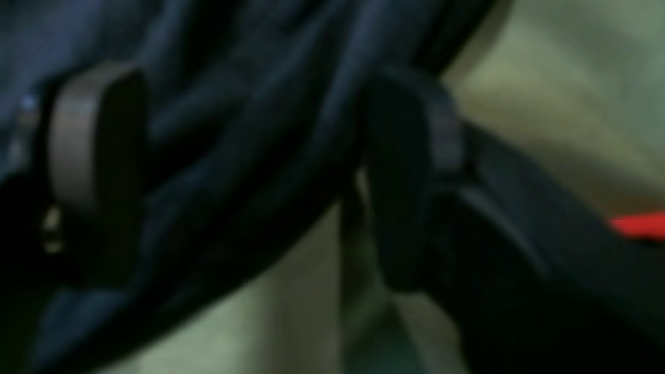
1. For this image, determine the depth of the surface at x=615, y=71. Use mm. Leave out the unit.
133
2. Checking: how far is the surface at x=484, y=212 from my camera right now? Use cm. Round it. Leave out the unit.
8
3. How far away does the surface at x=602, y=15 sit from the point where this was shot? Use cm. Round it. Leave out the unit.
13
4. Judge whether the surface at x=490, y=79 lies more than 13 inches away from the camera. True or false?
false
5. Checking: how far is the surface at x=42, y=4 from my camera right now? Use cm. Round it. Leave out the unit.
14
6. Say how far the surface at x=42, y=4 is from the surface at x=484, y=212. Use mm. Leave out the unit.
130
